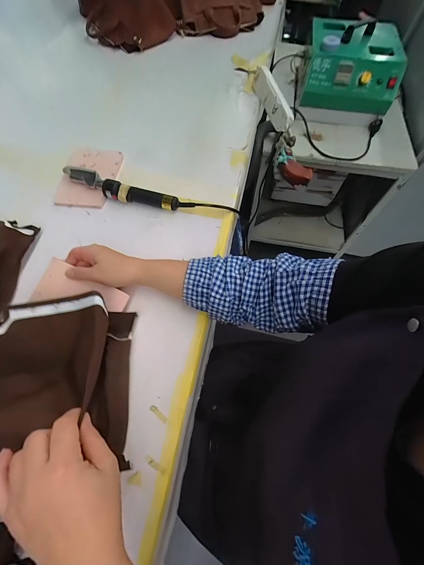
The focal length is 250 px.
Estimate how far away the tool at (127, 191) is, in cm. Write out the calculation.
Opposite edges: (63, 171), (177, 208)
Physical size across the view: about 25.9 cm
Size in pixels = sqrt((177 - 63)^2 + (208 - 171)^2) = 120 px
Depth = focal length * physical size / size in pixels = 250 * 25.9 / 120 = 54.0 cm
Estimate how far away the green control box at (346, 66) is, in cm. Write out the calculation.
Opposite edges: (302, 66), (406, 66)
Physical size across the view: about 37.2 cm
Size in pixels = 406 - 302 = 104 px
Depth = focal length * physical size / size in pixels = 250 * 37.2 / 104 = 89.4 cm
